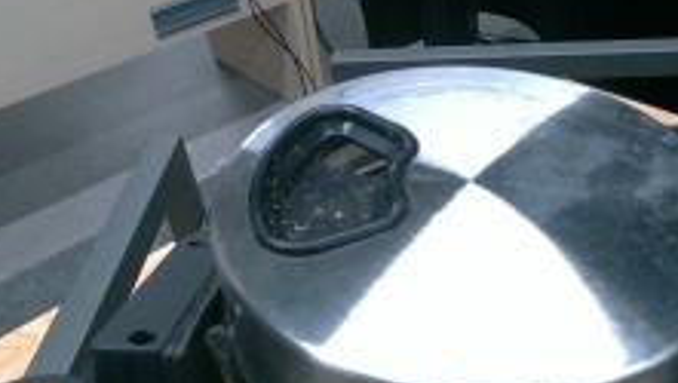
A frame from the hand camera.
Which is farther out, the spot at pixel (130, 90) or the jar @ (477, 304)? The spot at pixel (130, 90) is further.
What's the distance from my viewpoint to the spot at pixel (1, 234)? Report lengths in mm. Around 1595 mm.
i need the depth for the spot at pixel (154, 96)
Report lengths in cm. 212.2 cm or so.
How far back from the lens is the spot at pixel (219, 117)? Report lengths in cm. The camera is 196.7 cm from the spot at pixel (219, 117).
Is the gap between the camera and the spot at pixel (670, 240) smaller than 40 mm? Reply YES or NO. NO
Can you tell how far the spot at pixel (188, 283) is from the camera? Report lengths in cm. Its depth is about 8.2 cm.
